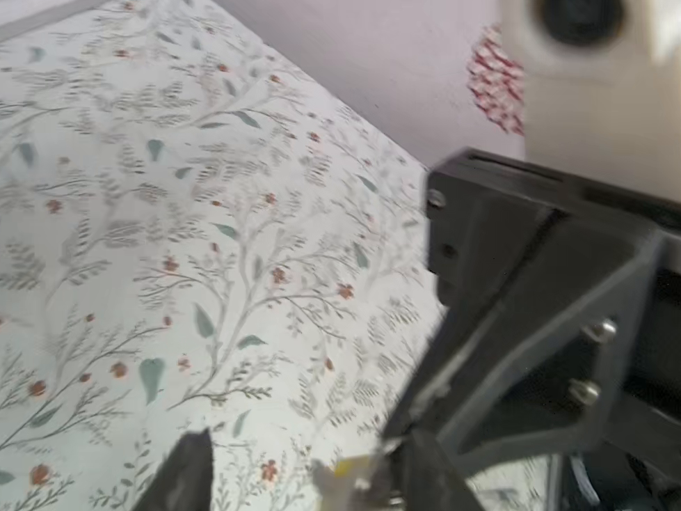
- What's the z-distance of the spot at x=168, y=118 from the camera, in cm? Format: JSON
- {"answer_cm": 50.7}
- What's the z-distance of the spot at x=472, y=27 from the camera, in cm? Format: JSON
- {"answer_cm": 60.3}
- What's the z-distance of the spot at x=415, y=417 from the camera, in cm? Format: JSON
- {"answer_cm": 11.7}
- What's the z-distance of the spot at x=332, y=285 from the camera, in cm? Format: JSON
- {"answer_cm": 50.1}
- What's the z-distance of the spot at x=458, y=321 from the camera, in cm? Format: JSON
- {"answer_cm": 13.0}
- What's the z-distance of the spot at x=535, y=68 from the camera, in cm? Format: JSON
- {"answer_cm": 12.2}
